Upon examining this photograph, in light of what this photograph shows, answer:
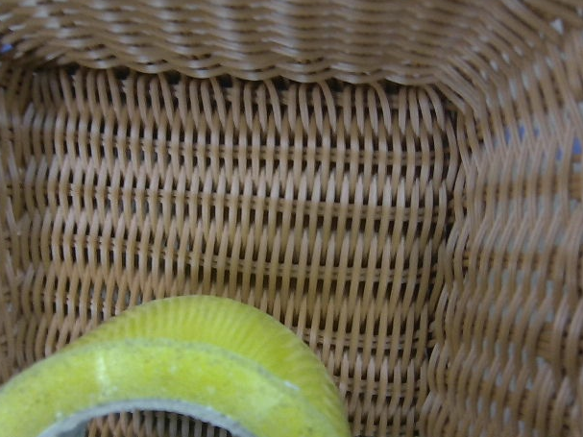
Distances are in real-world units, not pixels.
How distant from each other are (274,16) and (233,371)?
0.105 metres

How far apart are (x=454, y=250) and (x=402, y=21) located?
8.1 centimetres

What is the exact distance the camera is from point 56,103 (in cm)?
18.1

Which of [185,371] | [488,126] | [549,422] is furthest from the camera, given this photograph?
[488,126]

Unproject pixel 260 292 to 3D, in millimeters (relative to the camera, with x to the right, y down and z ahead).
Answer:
(-12, 29, 176)

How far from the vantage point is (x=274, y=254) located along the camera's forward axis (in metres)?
0.174

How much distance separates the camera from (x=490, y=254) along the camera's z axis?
0.148 metres

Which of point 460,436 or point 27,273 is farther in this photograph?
point 27,273

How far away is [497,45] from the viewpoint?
0.138 meters

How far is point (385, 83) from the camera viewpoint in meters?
0.167

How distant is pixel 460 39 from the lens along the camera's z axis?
0.141 m

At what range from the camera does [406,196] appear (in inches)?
6.66

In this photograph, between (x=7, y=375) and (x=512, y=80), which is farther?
(x=7, y=375)

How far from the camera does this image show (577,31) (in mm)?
119

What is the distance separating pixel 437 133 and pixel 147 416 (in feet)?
0.529

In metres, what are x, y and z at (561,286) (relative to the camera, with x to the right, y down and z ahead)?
(0.075, 0.019, 0.123)

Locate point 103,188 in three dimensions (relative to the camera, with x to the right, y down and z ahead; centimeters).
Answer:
(-7.5, -1.2, 17.8)

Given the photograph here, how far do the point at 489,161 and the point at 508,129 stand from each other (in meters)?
0.012

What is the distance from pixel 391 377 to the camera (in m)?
0.176

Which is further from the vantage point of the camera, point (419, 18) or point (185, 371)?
point (419, 18)

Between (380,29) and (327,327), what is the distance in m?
0.109

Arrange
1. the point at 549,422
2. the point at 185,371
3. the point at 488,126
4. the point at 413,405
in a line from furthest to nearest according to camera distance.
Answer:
the point at 413,405
the point at 488,126
the point at 549,422
the point at 185,371
